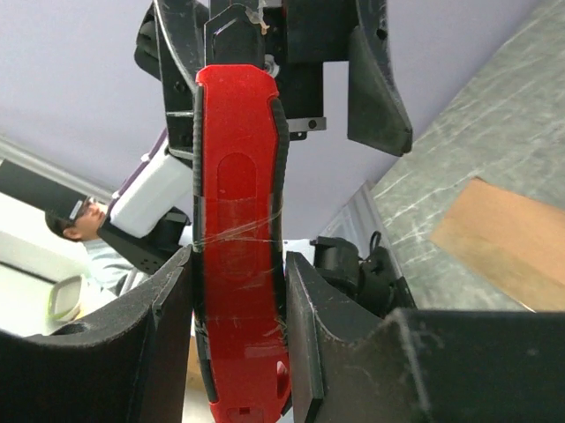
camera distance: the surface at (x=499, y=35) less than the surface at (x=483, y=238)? no
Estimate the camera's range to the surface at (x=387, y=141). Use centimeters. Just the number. 20.5
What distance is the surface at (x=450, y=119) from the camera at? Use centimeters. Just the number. 68.2
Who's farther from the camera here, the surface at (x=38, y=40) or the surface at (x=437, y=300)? surface at (x=38, y=40)
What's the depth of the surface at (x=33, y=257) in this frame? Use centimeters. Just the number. 315.1
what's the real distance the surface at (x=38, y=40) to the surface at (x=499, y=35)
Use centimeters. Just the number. 79.2
